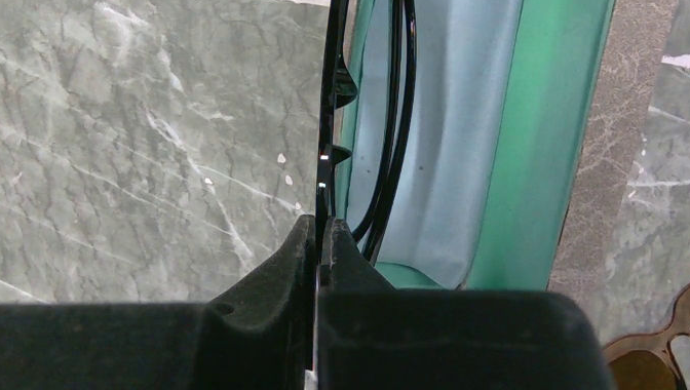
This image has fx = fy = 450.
What's the distance to the open green-lined case at (557, 115) from the camera position? Round it. 0.16 meters.
Check: the spot at (542, 216) nearer than 0.06 meters to camera? No.
What is the Euclidean distance between the open green-lined case at (557, 115) and the spot at (259, 139)? Round it. 0.12 meters.
Tell me how far into the scene the spot at (259, 139) sits, measured from the camera. Round it. 0.20 meters.
I'd like to know the distance between the spot at (542, 216) and the spot at (361, 211). Round it. 0.08 meters.
How much is the distance from the spot at (54, 52) to the spot at (685, 263)? Round it. 0.32 meters.
Report the depth value at the spot at (391, 148). Round it. 0.20 meters.
Please tell me the depth of the spot at (82, 194) as seen from the camera. Round it. 0.20 meters.
